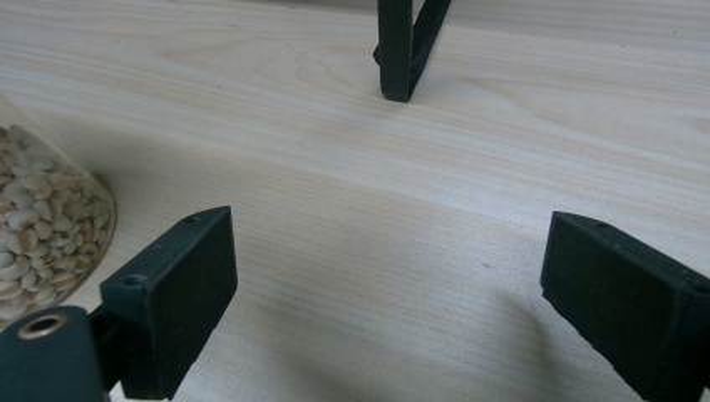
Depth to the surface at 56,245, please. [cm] Close to 10.9cm.
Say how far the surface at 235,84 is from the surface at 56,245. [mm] roughly 101mm
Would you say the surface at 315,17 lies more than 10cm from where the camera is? Yes
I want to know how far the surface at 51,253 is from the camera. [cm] That's 10.8cm.
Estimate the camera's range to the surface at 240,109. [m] 0.163m or so.
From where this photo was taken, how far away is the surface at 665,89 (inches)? It's 5.9in away.
